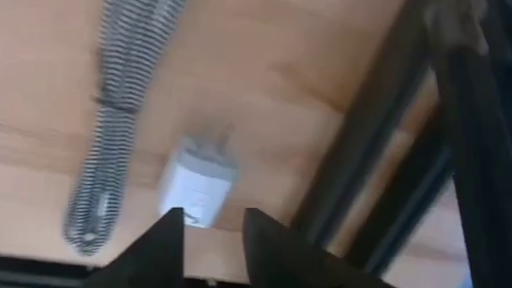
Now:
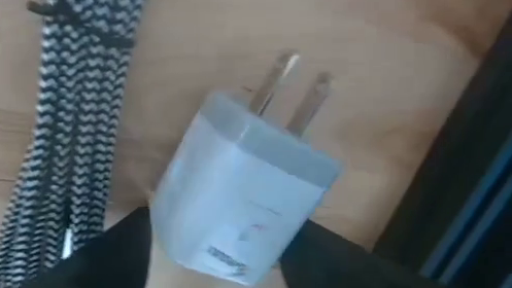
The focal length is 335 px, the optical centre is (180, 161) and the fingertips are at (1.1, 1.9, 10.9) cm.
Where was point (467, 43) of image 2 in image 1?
[331, 105]
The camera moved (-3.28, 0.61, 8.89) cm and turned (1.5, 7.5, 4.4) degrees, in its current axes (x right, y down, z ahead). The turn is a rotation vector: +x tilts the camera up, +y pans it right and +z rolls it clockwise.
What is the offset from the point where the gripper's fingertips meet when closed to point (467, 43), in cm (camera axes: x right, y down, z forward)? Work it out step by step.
In image 1: (331, 105)
Lens distortion: small
Without the rotation = (331, 105) rotated by (-1.5, -7.5, -4.4) degrees = (276, 107)
Shift in x = 276 - 467 = -191 px
Pixels from centre = 276 - 180 = 96 px
Depth = (focal length · move right - pixels from centre · move ahead) / shift = (335 · (-3.28) - 96 · 8.89) / (-191) = (-1098.8 - 853.44) / (-191) = -1952.24 / (-191) = 10.2 cm
Right of the camera ≈ 8.9 cm
Down from the camera ≈ -3.6 cm
Offset = (right, down, depth) - fingertips = (8.9, -3.6, 10.2) - (1.1, 1.9, 10.9) = (7.8, -5.5, -0.7) cm
Between the fingers? no
